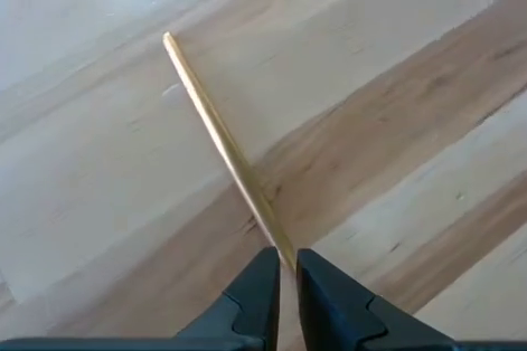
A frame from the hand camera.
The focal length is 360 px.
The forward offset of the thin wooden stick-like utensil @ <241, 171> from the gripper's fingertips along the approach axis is 2.0in.
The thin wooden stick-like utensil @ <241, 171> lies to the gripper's left.
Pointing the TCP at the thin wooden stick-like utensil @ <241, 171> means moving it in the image up.
